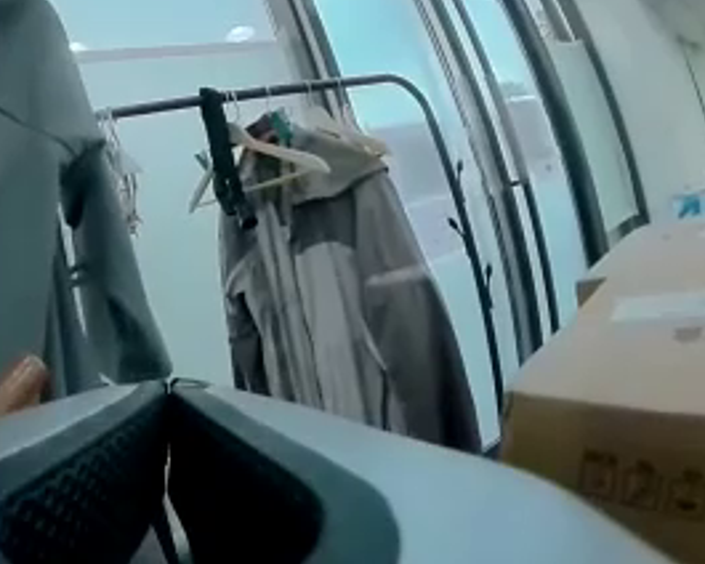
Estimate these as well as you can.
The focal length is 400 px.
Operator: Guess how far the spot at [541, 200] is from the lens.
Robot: Estimated at 214.8 centimeters.
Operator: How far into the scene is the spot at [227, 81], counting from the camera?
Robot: The camera is 115.3 centimeters from the spot at [227, 81].
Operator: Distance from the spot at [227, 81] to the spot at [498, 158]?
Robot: ~129.3 centimeters
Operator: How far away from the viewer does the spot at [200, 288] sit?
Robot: Its depth is about 101.9 centimeters.
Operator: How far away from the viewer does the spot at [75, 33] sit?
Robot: I'd say 84.5 centimeters.
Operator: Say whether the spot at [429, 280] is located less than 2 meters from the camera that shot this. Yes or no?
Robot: Yes.
